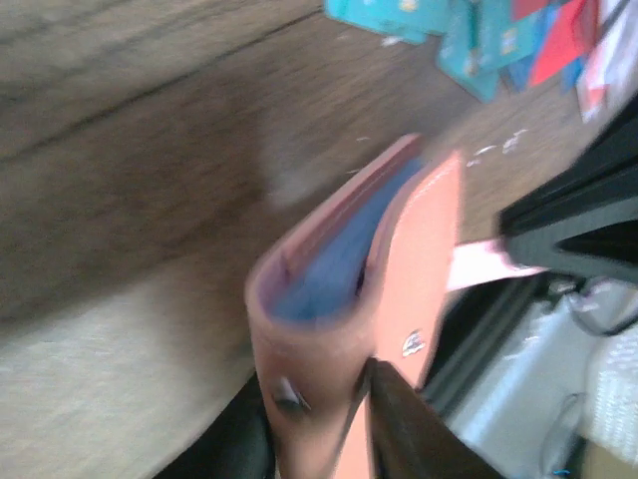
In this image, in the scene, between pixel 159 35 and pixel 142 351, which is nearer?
pixel 159 35

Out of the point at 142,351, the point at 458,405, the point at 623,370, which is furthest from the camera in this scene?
the point at 623,370

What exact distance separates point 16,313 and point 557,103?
1.013ft

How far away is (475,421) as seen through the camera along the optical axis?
1.041 ft

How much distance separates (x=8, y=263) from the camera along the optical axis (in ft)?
0.300

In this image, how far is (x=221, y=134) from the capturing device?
0.382 ft

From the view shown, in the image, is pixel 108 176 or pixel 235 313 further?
pixel 235 313

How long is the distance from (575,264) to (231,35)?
132 mm

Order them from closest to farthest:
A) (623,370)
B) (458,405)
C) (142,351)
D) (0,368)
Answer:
1. (0,368)
2. (142,351)
3. (458,405)
4. (623,370)

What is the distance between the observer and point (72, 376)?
0.353ft

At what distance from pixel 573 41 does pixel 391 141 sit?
0.178m

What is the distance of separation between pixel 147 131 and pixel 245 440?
0.082 m

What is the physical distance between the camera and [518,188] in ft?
0.847

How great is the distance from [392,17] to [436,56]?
3.3 cm

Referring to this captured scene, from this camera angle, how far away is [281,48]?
121 mm

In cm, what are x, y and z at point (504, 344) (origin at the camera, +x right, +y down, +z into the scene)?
(14.7, 8.2, 31.3)

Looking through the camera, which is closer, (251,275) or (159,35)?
(159,35)

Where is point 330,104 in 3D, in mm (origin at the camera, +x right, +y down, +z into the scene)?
(3, -50, 140)

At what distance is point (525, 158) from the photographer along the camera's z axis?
254mm

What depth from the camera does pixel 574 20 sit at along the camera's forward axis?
24.0 cm

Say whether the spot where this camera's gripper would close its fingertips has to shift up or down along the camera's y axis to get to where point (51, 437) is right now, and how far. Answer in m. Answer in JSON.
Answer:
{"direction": "down", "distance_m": 0.020}

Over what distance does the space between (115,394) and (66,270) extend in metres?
0.043

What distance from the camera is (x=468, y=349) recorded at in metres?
0.273

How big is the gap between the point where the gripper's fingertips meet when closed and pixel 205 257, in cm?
5.7

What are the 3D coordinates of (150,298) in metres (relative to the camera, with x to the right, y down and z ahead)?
(-0.052, 0.017, 0.116)

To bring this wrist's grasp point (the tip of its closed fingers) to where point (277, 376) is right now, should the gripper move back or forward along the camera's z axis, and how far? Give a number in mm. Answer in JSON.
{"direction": "back", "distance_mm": 23}

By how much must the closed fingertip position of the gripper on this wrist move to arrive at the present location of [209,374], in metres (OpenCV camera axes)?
(-0.041, 0.012, 0.043)
